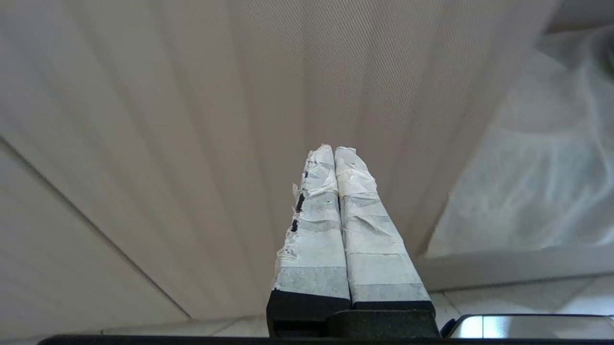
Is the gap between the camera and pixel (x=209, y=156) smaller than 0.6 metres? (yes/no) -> Yes.
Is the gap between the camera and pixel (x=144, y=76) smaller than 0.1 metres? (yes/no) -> No.
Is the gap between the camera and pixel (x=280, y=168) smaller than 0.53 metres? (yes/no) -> Yes.
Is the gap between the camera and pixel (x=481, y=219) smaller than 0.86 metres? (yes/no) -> Yes.
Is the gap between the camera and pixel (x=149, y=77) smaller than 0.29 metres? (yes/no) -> Yes.
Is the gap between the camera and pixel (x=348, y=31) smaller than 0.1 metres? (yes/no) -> No.
